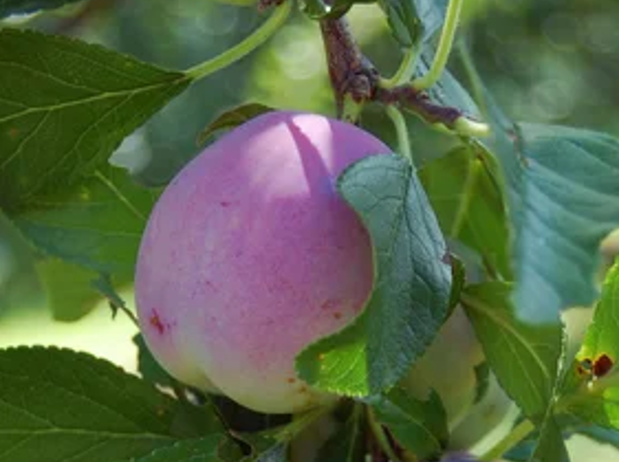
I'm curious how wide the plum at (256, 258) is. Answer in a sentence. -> That'd be about 50 mm.
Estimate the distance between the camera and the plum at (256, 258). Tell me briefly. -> Close to 403 mm.
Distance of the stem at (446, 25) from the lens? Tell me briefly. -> Approximately 432 mm.
